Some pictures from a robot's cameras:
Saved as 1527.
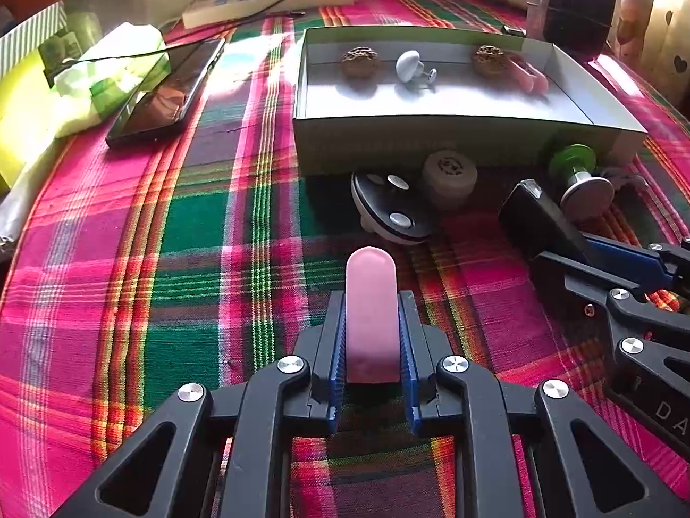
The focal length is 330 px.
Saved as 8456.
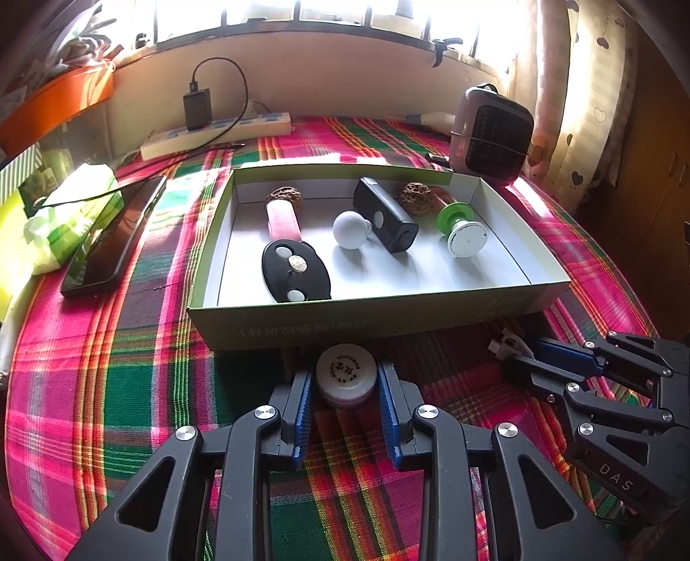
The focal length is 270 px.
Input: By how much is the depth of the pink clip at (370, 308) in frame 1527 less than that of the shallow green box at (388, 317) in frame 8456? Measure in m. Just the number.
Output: 0.021
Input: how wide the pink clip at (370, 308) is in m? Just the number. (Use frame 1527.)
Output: 0.017
